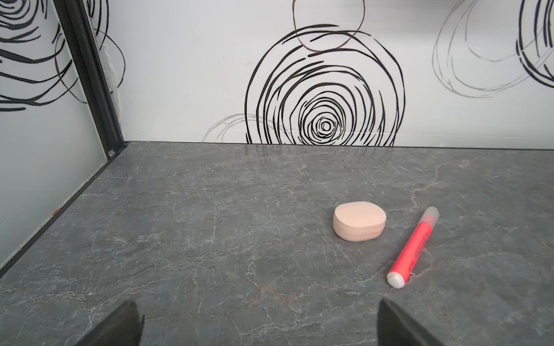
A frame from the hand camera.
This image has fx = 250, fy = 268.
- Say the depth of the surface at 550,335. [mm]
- 230 millimeters
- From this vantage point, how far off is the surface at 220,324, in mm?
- 215 millimeters
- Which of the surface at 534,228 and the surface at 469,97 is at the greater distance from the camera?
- the surface at 469,97
